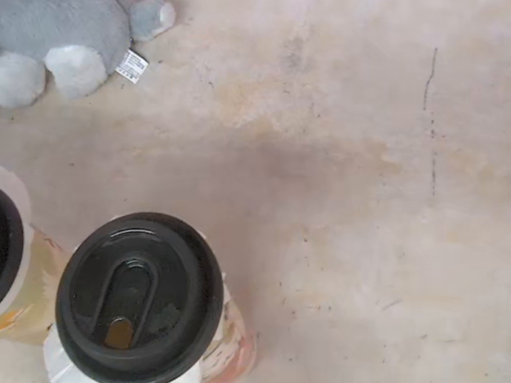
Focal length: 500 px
[request] Depth of the black lid at pixel (141, 285) from the viewer? Answer in a sentence.
[reply] The estimated depth of the black lid at pixel (141, 285) from the camera is 10.1 inches.
[request] For a two-finger grasp, how wide is the black lid at pixel (141, 285)? Answer in a sentence.
[reply] The span of the black lid at pixel (141, 285) from edge to edge is 3.3 inches.
